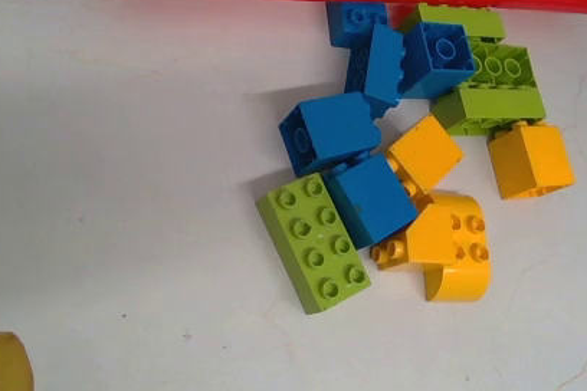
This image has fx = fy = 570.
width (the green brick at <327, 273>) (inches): 1.4
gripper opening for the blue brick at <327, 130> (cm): 3.4
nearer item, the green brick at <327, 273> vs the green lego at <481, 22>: green brick
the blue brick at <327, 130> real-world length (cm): 4.8
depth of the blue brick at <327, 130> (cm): 28.8
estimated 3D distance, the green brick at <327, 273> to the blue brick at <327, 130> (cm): 7.1
